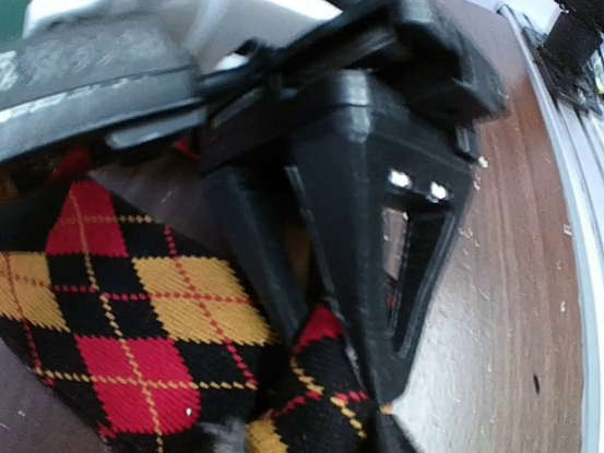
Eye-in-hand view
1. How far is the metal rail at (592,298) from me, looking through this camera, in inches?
Approximately 6.3 inches.
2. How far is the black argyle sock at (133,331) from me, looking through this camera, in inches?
Approximately 4.5 inches.
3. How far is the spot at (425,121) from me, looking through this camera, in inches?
Approximately 3.5 inches.
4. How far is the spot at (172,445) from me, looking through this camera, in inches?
Approximately 3.7 inches.
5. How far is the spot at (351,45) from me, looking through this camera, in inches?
Approximately 3.0 inches.
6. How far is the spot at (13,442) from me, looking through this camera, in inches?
Approximately 3.6 inches.
